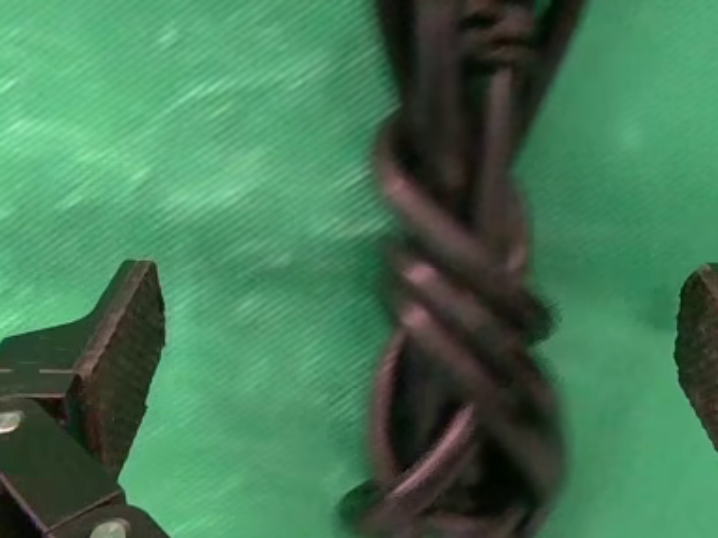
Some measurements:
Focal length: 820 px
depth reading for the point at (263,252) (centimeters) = 17.4
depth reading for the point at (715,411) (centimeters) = 14.1
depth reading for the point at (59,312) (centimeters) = 17.7
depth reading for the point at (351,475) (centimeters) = 18.7
